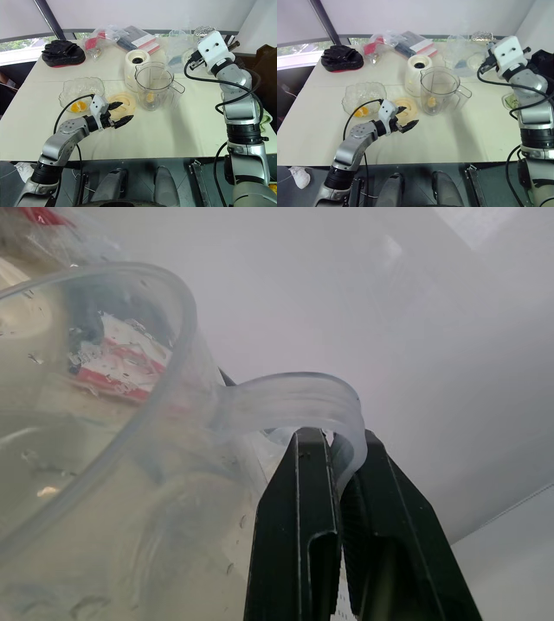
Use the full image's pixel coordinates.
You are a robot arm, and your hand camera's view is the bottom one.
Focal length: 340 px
[INFO] the surface at column 381, row 450 depth from viewpoint (centimeters): 7.7
[INFO] the surface at column 430, row 508 distance to camera (centimeters): 6.8
[INFO] the surface at column 361, row 455 depth (centimeters): 7.4
[INFO] depth to the surface at column 355, row 478 (centimeters): 7.1
[INFO] the surface at column 349, row 472 depth (centimeters): 7.4
